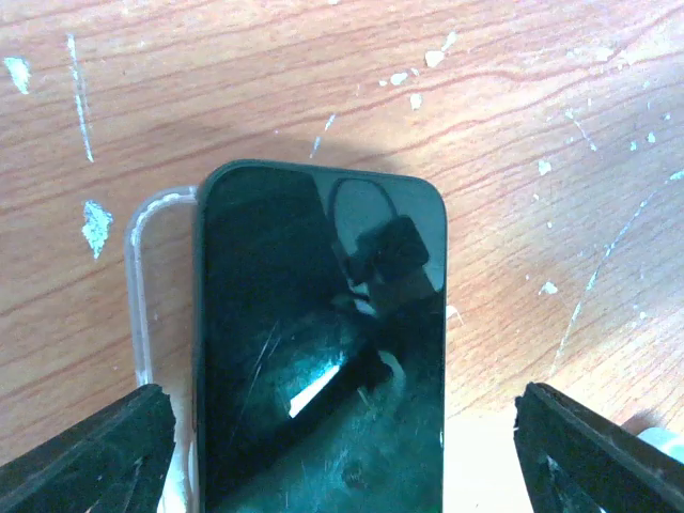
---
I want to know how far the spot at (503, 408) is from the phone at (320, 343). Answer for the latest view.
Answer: About 9.2 centimetres.
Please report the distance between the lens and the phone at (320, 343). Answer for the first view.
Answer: About 10.3 centimetres.
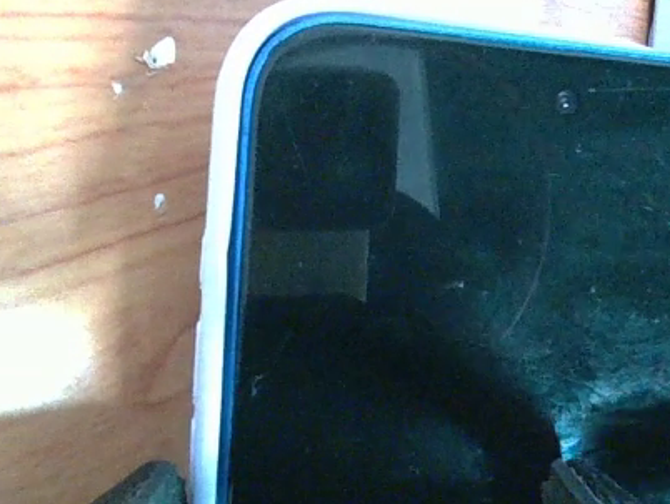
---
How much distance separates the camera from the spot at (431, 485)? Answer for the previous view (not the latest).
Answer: About 11.9 centimetres.
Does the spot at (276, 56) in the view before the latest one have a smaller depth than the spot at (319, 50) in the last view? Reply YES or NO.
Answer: NO.
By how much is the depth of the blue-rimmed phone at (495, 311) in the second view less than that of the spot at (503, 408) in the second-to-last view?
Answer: 4.5 centimetres.
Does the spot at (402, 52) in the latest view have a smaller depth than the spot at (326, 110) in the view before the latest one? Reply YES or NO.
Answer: YES.
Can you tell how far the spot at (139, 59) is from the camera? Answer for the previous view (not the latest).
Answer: About 10.5 centimetres.
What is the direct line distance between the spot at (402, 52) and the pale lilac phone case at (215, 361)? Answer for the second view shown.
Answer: About 5.3 centimetres.
